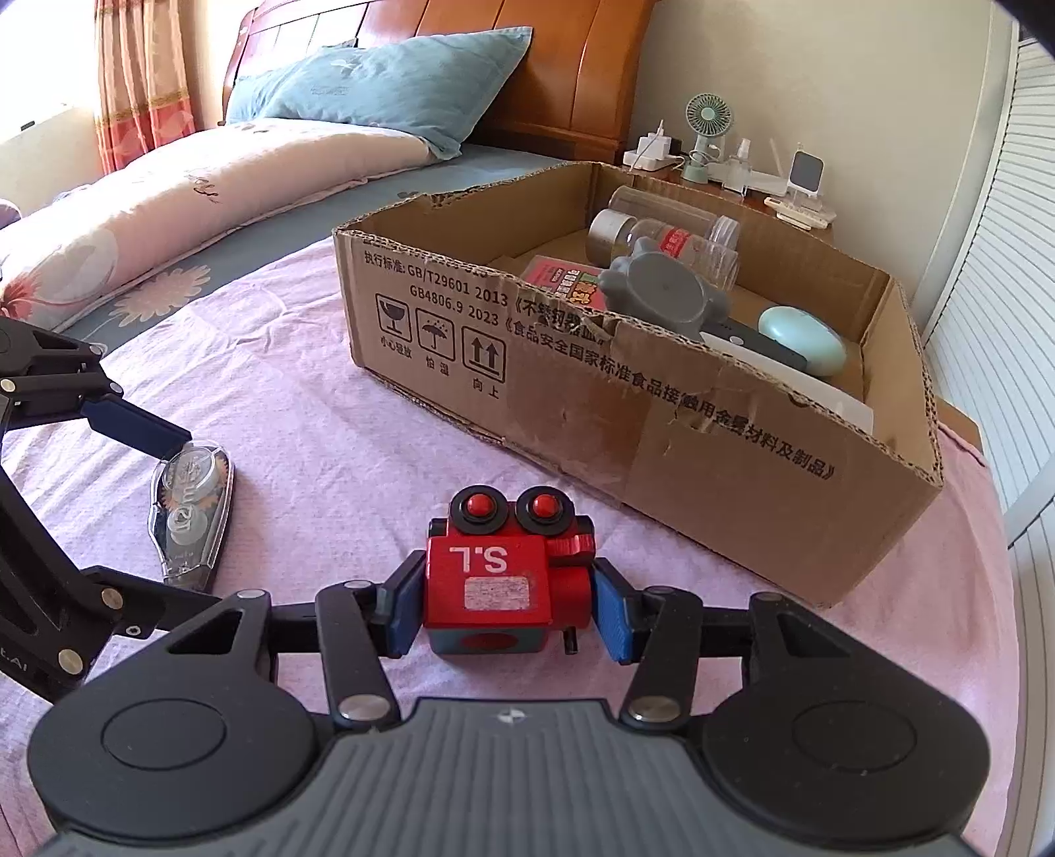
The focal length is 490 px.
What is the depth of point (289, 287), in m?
0.315
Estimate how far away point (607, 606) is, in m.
0.112
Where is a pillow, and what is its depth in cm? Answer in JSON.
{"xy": [430, 88], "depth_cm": 81.5}
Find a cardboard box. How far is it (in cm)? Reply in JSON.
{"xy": [672, 426], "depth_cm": 15.1}
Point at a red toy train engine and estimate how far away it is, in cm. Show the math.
Position in the image: (507, 569)
Endpoints: (426, 568), (588, 572)
Apparent size = √((588 − 426)² + (572 − 568)²) = 162 px
True size ≈ 4.4 cm
Depth = focal length × true size ÷ apparent size = 490 × 4.4 ÷ 162 = 13.3 cm
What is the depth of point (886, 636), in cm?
14.7
